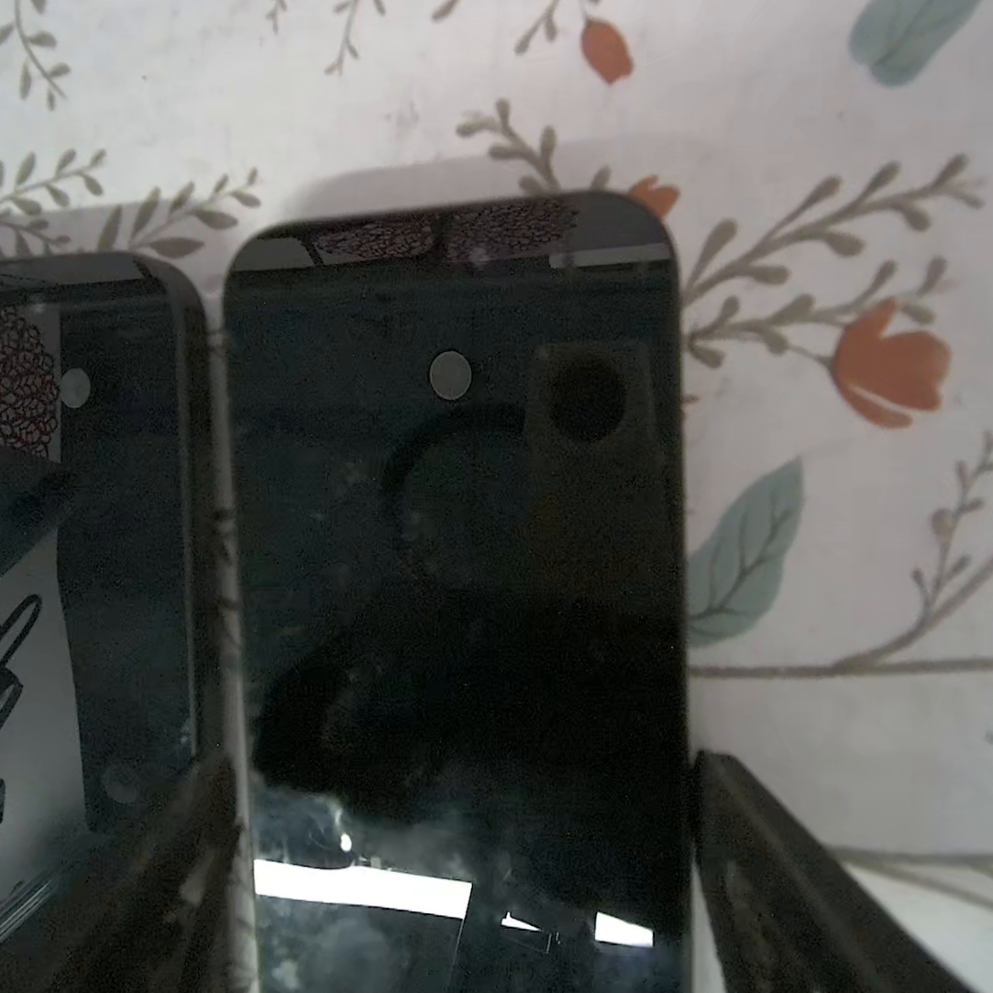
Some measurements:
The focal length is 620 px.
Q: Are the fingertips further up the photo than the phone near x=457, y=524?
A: No.
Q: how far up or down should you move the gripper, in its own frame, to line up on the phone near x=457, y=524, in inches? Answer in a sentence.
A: Move 1.4 inches up.
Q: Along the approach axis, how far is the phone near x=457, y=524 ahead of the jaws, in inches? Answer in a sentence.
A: That'd be 0.6 inches.
